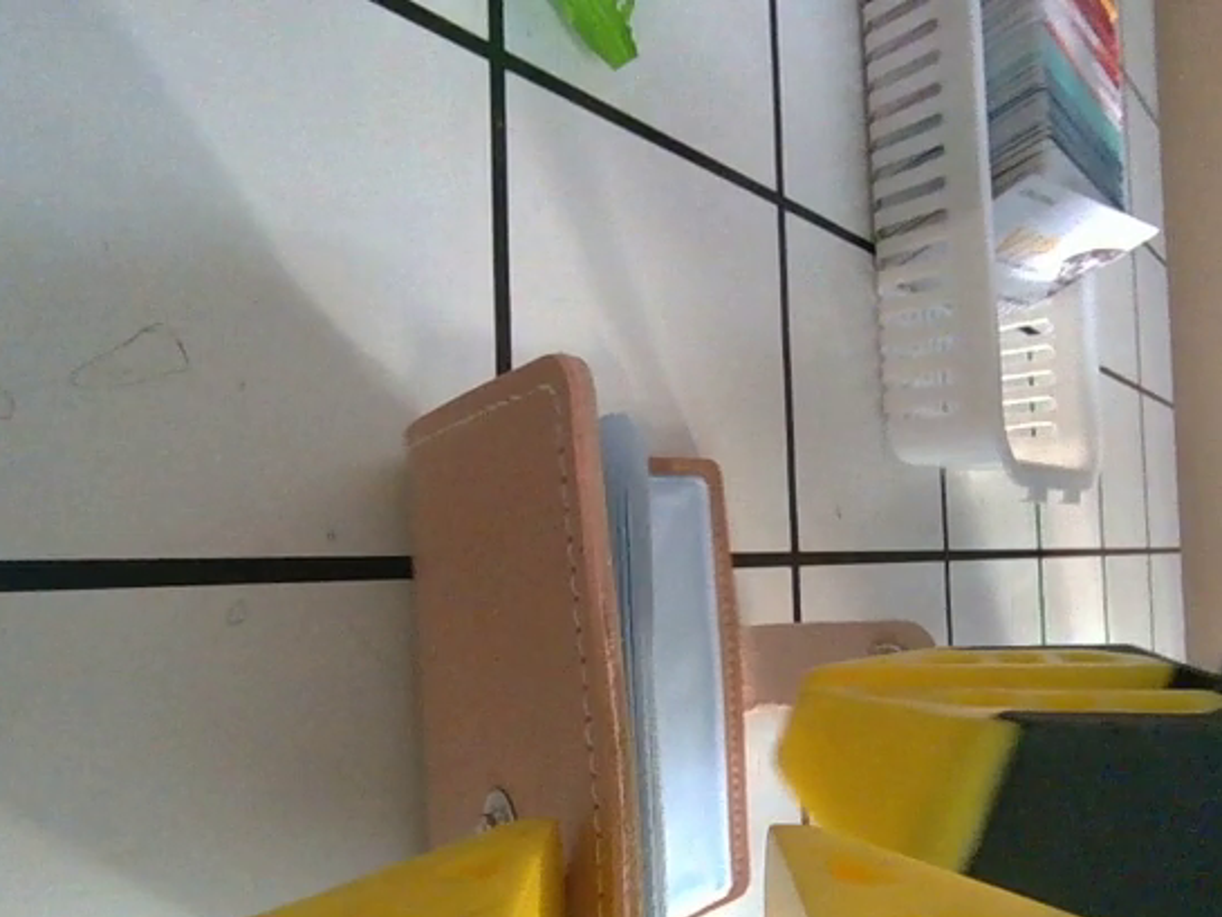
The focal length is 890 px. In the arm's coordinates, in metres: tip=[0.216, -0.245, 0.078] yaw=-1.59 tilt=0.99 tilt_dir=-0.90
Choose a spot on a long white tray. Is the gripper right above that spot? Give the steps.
Long white tray: pixel (956, 270)
Spot straight below the gripper: (636, 860)
Offset right in the image ≈ 0.176 m
Offset up in the image ≈ 0.131 m
Image right, in the arm's axes = (cos(yaw), sin(yaw)) = (cos(-1.59), sin(-1.59)) = (-0.019, -1.000)
Image up, in the arm's axes = (-sin(yaw), cos(yaw)) = (1.000, -0.019)
Move = offset right · image right + offset up · image up = 0.176 · (-0.019, -1.000) + 0.131 · (1.000, -0.019) = (0.128, -0.178) m
Target = tip + move = (0.216, -0.245) + (0.128, -0.178) = (0.344, -0.423) m
Distance to move = √(0.128² + (-0.178)²) = 0.219 m
Lined up (within 0.02 m)? 0.219 ≥ 0.02, so no
